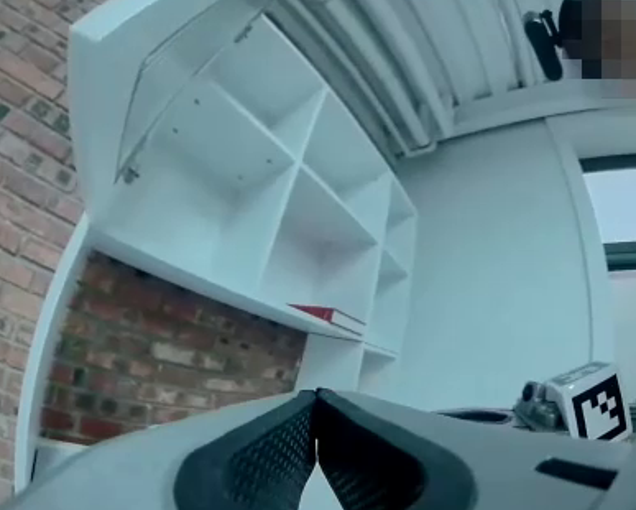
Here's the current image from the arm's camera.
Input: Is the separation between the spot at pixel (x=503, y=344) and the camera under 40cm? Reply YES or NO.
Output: NO.
